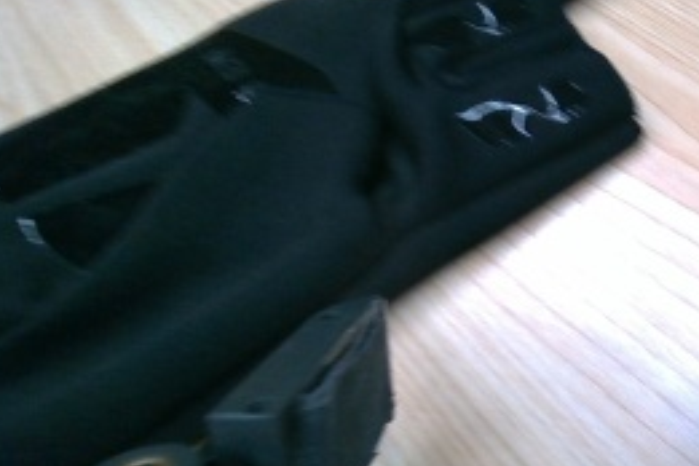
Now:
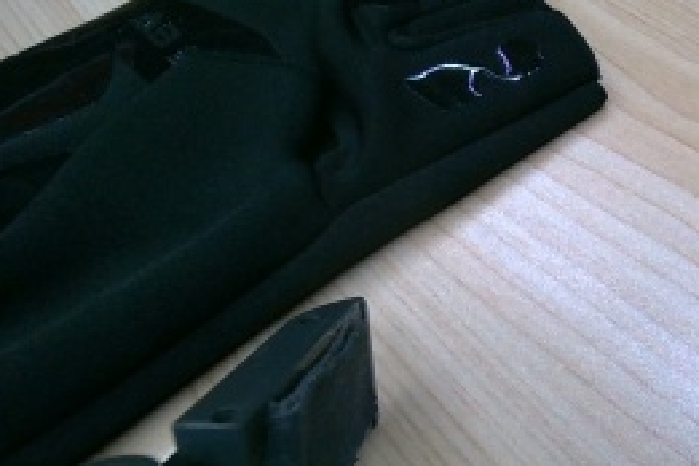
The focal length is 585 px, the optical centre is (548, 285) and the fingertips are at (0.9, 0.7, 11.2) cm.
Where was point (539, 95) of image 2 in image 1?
[579, 130]
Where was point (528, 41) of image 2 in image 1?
[570, 80]
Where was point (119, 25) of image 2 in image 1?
[193, 60]
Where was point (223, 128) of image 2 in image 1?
[290, 161]
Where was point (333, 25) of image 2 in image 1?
[390, 64]
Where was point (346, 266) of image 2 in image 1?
[400, 291]
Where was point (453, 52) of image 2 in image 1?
[499, 90]
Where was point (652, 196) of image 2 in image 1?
[686, 231]
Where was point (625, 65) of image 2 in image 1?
[660, 102]
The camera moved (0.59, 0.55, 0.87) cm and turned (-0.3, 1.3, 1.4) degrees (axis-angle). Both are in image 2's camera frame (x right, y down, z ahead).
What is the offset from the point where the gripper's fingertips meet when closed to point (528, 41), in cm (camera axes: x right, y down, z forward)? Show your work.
In image 1: (570, 80)
Lens distortion: small
Without the rotation = (570, 80) rotated by (0.3, -1.3, -1.4) degrees = (552, 76)
Shift in y = 76 - 41 = 35 px
Pixels from centre = 76 - 285 = -209 px
Depth = (focal length × move down - pixels from centre × move ahead) / shift = (585 × 0.55 - (-209) × 0.87) / 35 = (321.75 - (-181.83)) / 35 = 503.58 / 35 = 14.4 cm
Right of the camera = (x - centre x) × depth / focal length = (528 - 548) × 14.4 / 585 = -0.5 cm
Down from the camera = (y - centre y) × depth / focal length = (41 - 285) × 14.4 / 585 = -6.0 cm
From the fingertips = (right, down, depth) - fingertips = (-0.5, -6.0, 14.4) - (0.9, 0.7, 11.2) = (-1.4, -6.7, 3.2) cm
Would the fingertips close on that exact spot? no
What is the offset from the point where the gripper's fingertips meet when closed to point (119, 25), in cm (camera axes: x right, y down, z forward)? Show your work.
In image 1: (193, 60)
Lens distortion: small
Without the rotation = (193, 60) rotated by (0.3, -1.3, -1.4) degrees = (168, 62)
Shift in x = 168 - 119 = 49 px
Pixels from centre = 168 - 548 = -380 px
Depth = (focal length × move right - pixels from centre × move ahead) / shift = (585 × 0.59 - (-380) × 0.87) / 49 = (345.15 - (-330.6)) / 49 = 675.75 / 49 = 13.8 cm
Right of the camera = (x - centre x) × depth / focal length = (119 - 548) × 13.8 / 585 = -10.1 cm
Down from the camera = (y - centre y) × depth / focal length = (25 - 285) × 13.8 / 585 = -6.1 cm
From the fingertips = (right, down, depth) - fingertips = (-10.1, -6.1, 13.8) - (0.9, 0.7, 11.2) = (-11.0, -6.8, 2.6) cm
Would the fingertips close on that exact spot? no
